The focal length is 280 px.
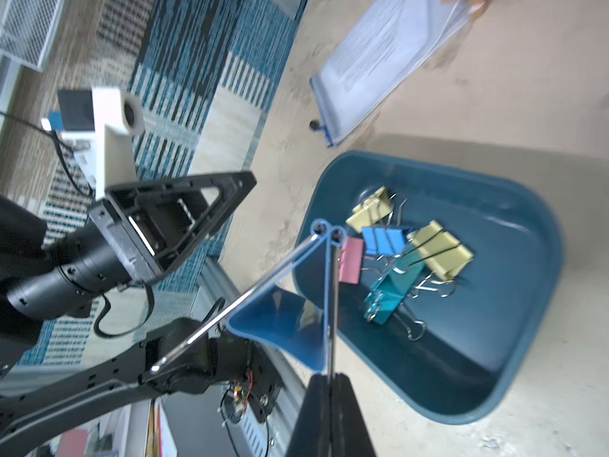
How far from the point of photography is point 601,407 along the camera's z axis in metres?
0.164

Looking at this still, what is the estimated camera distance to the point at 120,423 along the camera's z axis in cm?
75.0

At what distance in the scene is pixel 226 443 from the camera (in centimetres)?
48.1

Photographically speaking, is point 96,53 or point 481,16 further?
point 96,53

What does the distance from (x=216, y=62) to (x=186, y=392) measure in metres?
0.585

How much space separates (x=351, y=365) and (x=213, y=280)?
0.441 meters

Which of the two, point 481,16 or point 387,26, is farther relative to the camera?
point 387,26

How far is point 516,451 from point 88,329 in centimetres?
77.5

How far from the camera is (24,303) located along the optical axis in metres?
0.243

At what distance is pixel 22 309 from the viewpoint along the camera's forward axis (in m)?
0.243

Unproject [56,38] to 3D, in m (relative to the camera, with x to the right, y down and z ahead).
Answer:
(-0.403, -0.290, 0.507)

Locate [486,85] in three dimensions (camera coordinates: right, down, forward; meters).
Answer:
(0.183, -0.132, 0.268)

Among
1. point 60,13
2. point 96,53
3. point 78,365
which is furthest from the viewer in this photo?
point 78,365

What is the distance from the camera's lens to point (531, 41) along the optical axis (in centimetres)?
24.4

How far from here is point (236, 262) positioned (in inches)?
24.02

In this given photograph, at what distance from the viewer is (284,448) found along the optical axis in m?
0.375

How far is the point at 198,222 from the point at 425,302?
8.52 inches
